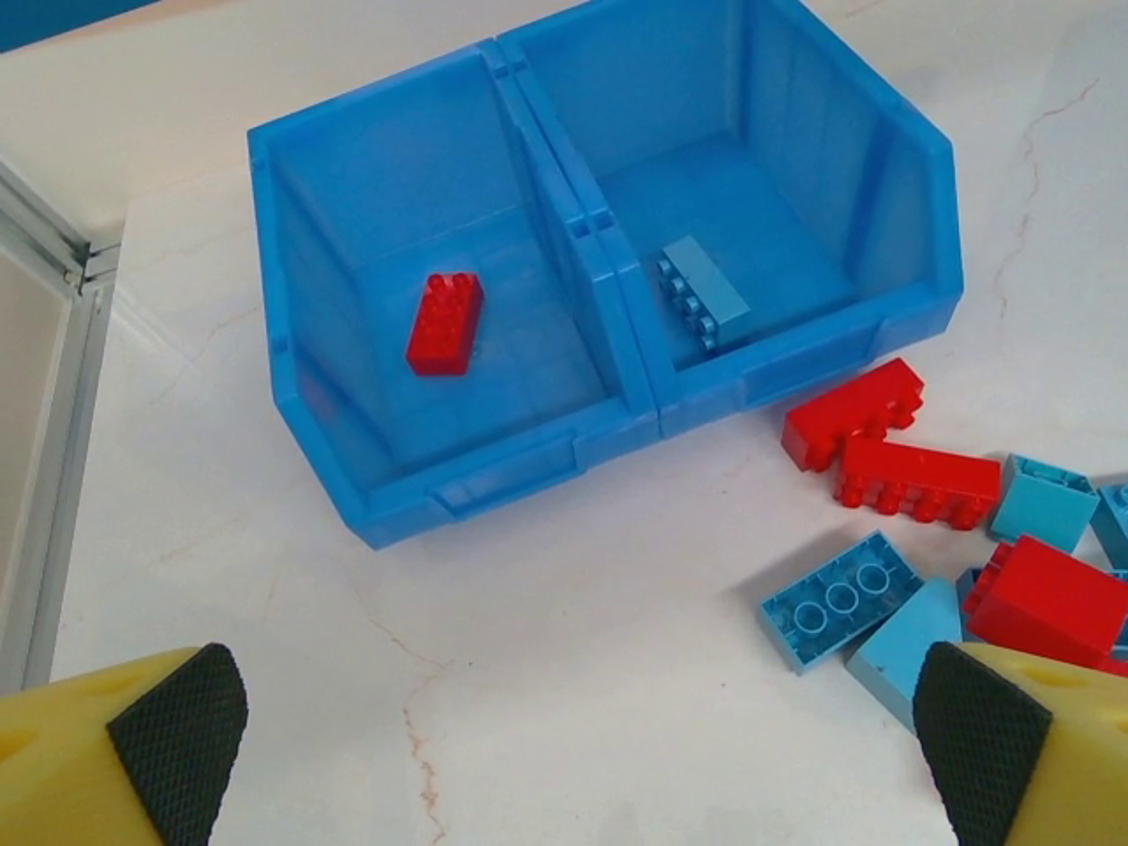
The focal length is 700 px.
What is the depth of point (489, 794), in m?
0.30
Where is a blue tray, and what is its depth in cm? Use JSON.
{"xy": [538, 159], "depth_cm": 33.5}
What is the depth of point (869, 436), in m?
0.33
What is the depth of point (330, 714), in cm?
32.8
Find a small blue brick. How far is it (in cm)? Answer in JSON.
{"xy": [887, 665], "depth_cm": 26.5}
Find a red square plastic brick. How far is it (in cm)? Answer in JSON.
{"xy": [441, 344], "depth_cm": 40.3}
